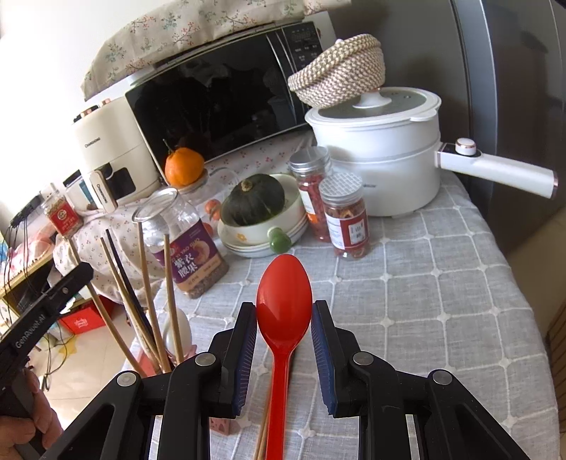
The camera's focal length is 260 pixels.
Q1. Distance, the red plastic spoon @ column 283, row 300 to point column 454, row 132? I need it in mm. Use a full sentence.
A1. The direct distance between the red plastic spoon @ column 283, row 300 and point column 454, row 132 works out to 559 millimeters.

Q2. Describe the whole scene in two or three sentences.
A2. A table covered with a grey checked cloth holds a white pot with a long handle, jars, a dark green squash in a bowl and a container of long sticks. A black-fronted microwave with a floral cover stands behind them, and a woven basket rests on top of the pot. In the foreground, two black gripper fingers are on either side of a red spoon.

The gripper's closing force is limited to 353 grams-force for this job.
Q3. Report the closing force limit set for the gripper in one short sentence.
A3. The closing force limit is 353 grams-force.

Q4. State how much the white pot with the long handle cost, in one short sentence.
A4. I can't tell the pot's price from the photo.

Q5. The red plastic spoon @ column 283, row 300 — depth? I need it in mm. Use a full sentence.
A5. From the viewpoint of this photo, the red plastic spoon @ column 283, row 300 is 101 millimeters away.

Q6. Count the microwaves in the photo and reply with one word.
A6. One

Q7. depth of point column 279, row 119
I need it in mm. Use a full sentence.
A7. Seen from the camera, point column 279, row 119 lies at a depth of 573 millimeters.

